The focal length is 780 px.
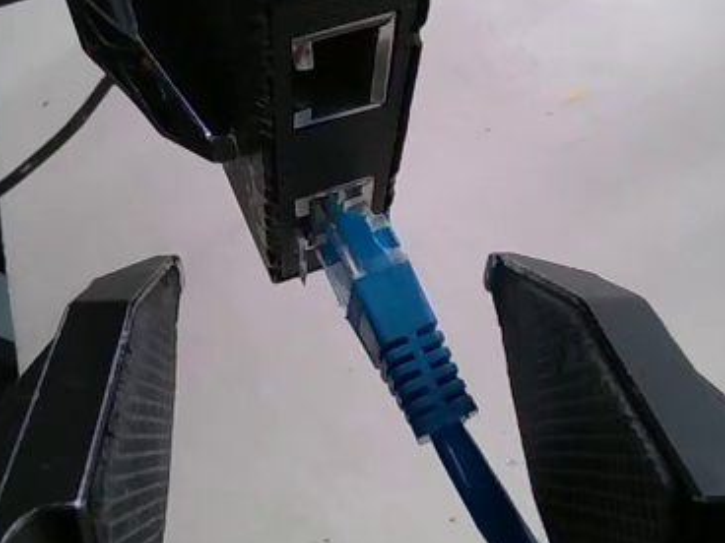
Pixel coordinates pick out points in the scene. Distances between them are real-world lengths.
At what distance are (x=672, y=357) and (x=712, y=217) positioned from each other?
0.615ft

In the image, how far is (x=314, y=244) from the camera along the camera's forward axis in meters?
0.116

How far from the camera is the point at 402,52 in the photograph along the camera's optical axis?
92mm

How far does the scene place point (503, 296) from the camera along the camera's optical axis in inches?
4.19

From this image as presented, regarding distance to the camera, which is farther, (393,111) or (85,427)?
(393,111)

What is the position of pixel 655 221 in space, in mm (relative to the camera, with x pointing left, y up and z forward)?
(-90, 16, 250)

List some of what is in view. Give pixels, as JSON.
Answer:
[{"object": "thin bright blue Ethernet cable", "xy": [416, 355]}]

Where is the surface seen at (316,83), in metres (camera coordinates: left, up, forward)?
(0.006, 0.022, 0.092)

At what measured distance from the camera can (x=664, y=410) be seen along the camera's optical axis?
0.068m

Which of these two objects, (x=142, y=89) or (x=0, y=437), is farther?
(x=142, y=89)

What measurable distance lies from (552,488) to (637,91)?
0.223 metres

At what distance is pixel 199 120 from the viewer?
106mm

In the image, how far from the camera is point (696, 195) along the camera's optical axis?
25.0cm

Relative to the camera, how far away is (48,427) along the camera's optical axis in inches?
2.50

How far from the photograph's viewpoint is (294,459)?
0.249 m

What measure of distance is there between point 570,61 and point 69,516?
10.86 inches

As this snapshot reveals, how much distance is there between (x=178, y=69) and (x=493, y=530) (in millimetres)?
71

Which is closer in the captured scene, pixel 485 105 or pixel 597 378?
pixel 597 378
